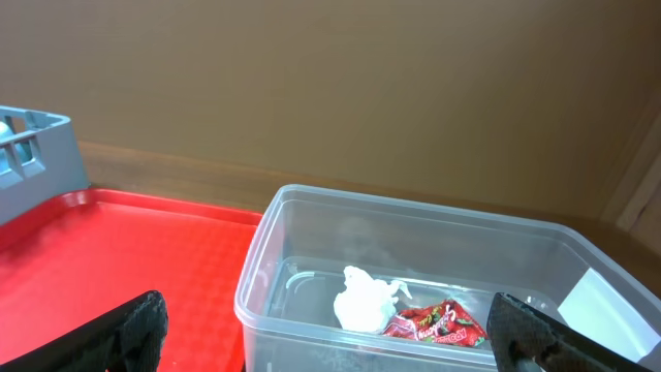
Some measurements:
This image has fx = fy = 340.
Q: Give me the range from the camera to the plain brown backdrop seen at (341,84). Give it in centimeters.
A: 55.2
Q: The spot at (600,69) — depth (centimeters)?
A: 51.2
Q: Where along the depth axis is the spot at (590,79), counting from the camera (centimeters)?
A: 51.8
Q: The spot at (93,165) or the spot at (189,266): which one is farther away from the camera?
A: spot at (93,165)
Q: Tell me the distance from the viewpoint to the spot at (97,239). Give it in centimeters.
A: 38.2
